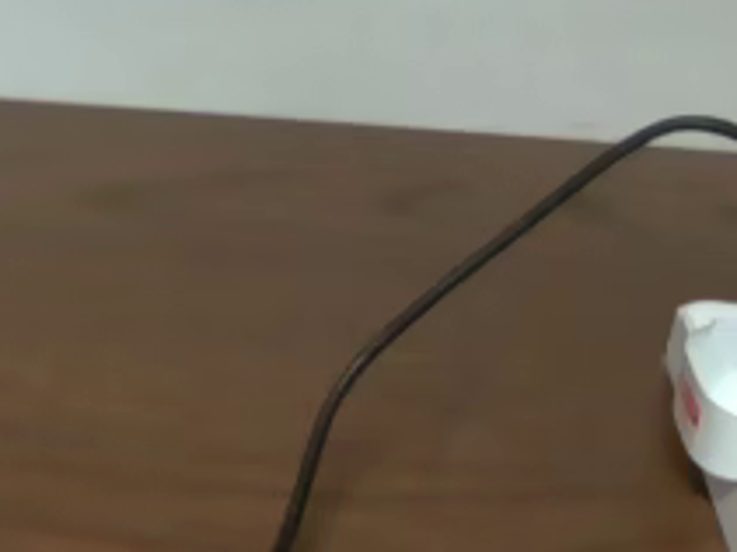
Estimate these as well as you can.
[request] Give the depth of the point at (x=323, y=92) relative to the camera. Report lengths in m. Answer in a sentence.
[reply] Measured from the camera, the point at (x=323, y=92) is 0.614 m away.
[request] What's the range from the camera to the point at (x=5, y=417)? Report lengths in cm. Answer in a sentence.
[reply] In camera coordinates, the point at (x=5, y=417) has a depth of 38.4 cm.
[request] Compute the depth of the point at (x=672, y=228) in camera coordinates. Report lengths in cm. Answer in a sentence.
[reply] The point at (x=672, y=228) is at a depth of 52.6 cm.
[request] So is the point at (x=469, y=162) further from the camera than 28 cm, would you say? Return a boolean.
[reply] True
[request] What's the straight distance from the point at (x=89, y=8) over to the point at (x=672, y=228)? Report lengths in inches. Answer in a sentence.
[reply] The real-world distance between the point at (x=89, y=8) and the point at (x=672, y=228) is approximately 12.5 in.
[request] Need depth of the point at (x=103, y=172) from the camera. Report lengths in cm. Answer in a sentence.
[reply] The range from the camera to the point at (x=103, y=172) is 54.9 cm.
